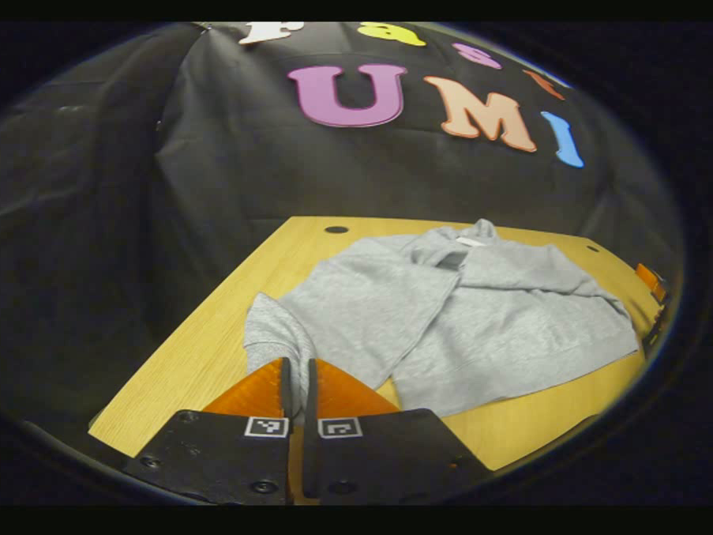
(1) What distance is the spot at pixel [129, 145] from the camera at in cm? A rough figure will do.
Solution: 35
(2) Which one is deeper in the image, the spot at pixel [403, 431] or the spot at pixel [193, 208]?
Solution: spot at pixel [193, 208]
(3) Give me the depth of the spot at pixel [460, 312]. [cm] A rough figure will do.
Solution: 28
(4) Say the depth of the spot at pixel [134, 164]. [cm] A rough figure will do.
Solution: 39
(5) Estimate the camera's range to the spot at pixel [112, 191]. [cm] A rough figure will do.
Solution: 34
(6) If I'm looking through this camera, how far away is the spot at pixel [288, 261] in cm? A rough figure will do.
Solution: 43
